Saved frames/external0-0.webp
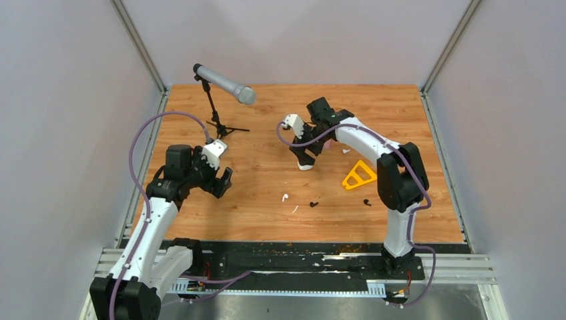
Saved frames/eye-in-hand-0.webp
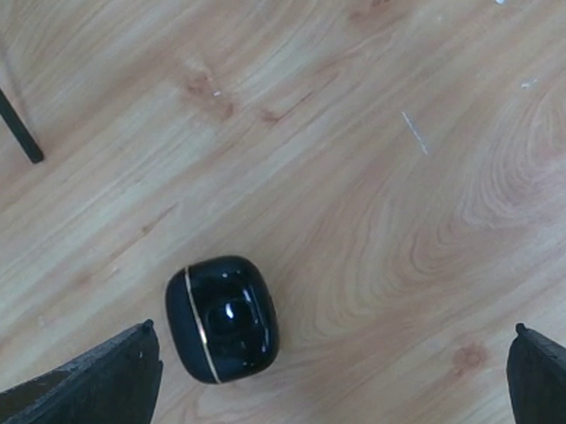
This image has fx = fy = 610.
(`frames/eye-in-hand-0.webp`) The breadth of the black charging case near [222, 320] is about 4.5 cm.
